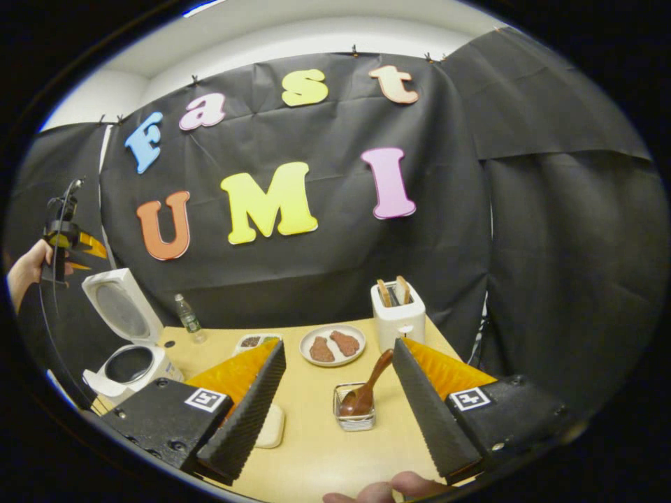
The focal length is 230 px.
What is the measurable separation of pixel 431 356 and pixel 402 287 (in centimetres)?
54.4

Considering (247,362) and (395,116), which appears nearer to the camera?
(247,362)

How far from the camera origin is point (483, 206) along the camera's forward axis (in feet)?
2.844

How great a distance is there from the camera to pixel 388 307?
1.939 feet

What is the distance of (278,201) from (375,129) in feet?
1.774

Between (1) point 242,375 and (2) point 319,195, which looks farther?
(2) point 319,195

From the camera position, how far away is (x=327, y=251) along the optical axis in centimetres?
87.4

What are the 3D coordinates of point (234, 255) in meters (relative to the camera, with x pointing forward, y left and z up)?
(0.853, 0.411, -0.016)

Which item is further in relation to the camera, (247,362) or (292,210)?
(292,210)

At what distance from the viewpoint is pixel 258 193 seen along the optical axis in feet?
2.743

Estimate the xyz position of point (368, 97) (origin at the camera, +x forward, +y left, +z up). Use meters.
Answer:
(0.780, -0.144, 0.793)

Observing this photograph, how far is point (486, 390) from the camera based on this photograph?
5.7 cm

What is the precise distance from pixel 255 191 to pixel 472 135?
1059mm

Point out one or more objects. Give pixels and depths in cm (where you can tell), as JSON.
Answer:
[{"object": "desk", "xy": [322, 441]}, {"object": "rice cooker", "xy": [130, 365]}, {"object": "wooden spoon", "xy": [365, 392], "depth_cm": 32.8}]

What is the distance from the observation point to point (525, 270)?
674 millimetres

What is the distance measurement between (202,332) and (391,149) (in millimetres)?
1139

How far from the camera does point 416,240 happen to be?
0.896 m

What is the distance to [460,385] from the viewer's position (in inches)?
2.86
